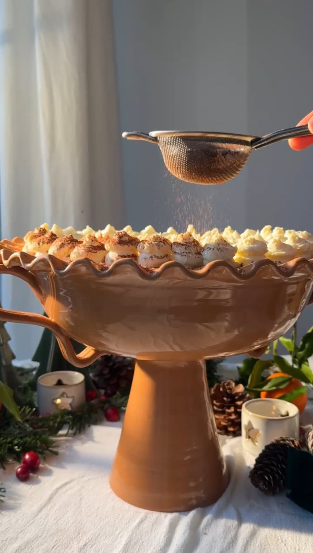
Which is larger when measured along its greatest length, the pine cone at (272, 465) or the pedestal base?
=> the pedestal base
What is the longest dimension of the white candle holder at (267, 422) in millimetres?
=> about 74 mm
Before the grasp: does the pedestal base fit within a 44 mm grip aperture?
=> no
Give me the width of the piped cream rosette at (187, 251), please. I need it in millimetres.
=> about 37 mm
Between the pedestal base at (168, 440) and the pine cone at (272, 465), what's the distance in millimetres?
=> about 117 mm
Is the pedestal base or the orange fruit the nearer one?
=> the pedestal base
